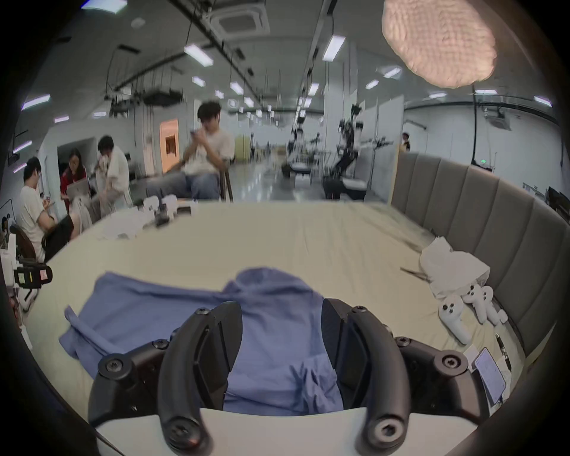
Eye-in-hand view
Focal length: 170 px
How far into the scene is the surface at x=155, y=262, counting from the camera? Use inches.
16.3 inches.
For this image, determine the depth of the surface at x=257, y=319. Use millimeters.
295 millimeters.
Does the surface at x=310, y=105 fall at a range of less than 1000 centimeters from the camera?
Yes.
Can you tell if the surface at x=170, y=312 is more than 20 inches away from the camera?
No.
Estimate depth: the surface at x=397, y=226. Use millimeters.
658 millimeters.
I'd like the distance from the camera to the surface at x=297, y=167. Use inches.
145.8 inches.
